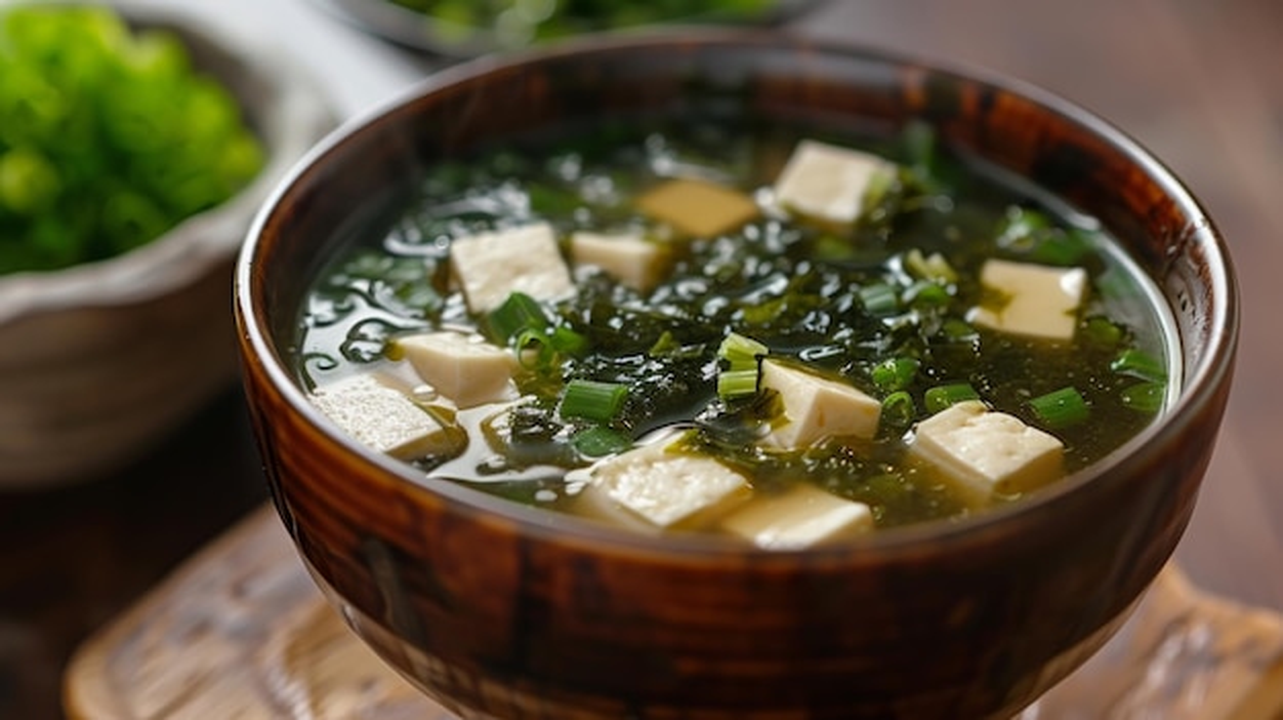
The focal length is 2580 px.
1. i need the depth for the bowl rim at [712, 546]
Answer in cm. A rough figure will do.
Depth: 31 centimetres.
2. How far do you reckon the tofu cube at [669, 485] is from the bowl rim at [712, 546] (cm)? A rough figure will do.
Estimated: 3 centimetres.
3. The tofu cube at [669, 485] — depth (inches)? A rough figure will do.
It's about 13 inches away.
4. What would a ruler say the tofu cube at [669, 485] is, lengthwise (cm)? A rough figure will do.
About 2 centimetres.
